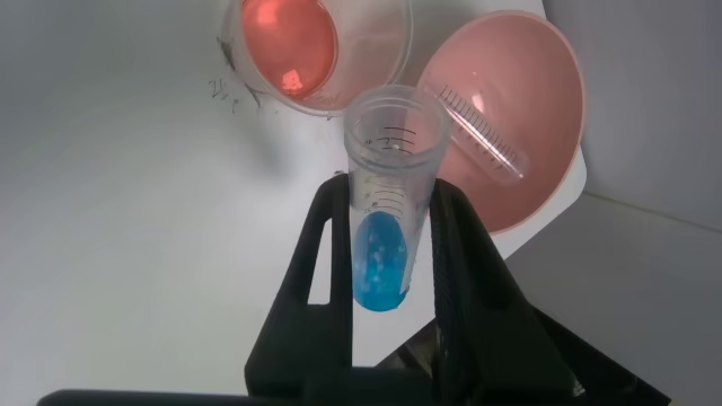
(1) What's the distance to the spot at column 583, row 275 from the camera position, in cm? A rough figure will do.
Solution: Roughly 53cm.
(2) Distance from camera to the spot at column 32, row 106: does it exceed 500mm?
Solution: No.
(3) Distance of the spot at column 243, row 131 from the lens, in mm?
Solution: It's roughly 254mm from the lens.
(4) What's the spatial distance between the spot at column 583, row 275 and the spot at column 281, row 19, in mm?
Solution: That's roughly 525mm.
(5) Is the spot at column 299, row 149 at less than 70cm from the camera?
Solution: Yes.
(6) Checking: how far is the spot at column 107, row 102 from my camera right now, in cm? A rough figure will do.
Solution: 22cm or so.
